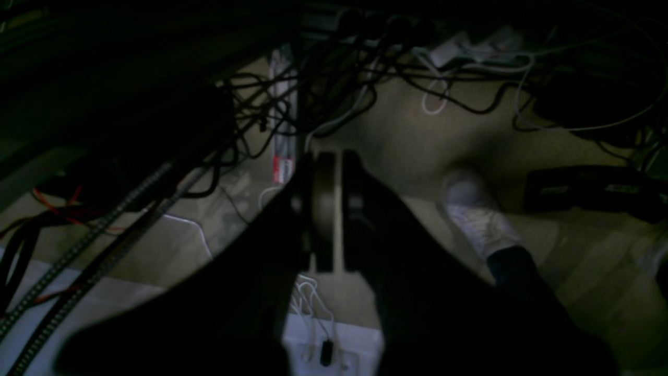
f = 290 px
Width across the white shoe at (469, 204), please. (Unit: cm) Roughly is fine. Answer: 10 cm
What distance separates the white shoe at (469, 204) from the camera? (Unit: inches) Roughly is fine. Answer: 26 in
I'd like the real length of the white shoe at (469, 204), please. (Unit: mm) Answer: 206 mm
